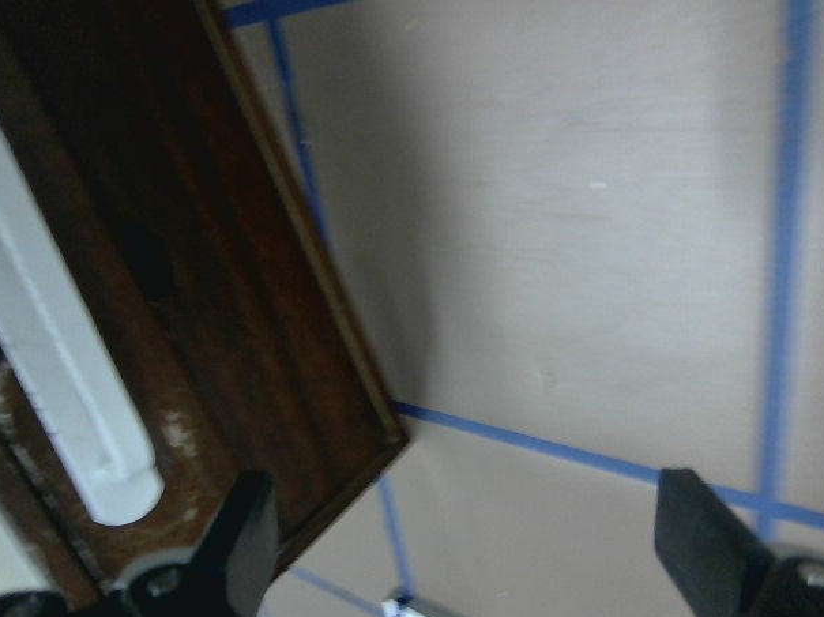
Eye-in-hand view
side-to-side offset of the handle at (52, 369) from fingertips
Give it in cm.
15.2 centimeters to the left.
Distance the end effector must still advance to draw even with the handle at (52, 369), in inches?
3.2 inches in the pointing direction.
